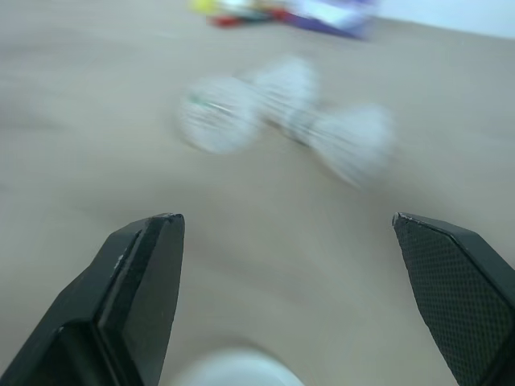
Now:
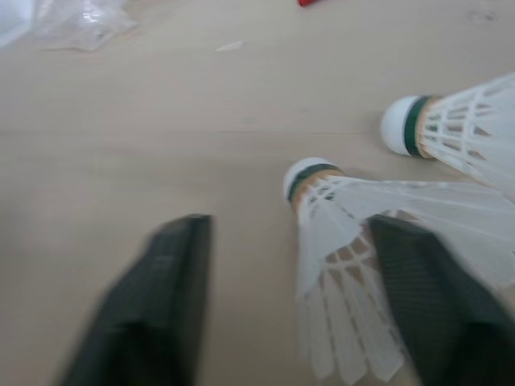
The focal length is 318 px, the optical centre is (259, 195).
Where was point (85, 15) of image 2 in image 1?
out of view
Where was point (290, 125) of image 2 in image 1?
[188, 73]
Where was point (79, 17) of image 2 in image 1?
out of view
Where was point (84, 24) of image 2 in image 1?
out of view
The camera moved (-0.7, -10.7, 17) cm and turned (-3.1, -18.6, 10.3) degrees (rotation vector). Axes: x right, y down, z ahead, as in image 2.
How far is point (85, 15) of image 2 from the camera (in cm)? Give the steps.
Match in image 1: out of view, so can't triangulate
Depth by eye ≈ 39.9 cm
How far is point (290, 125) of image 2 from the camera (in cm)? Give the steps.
Match in image 1: (188, 73)
Lens distortion: small
Without the rotation = (188, 73) rotated by (3.1, 18.6, -10.3) degrees = (270, 62)
Disparity in y = 62 - 125 = -63 px
Pixels from centre = 62 - 195 = -133 px
Depth = (focal length · move down - pixels from centre · move ahead) / disparity = (318 · (-10.7) - (-133) · 17) / (-63) = (-3402.6 - (-2261)) / (-63) = -1141.6 / (-63) = 18.1 cm
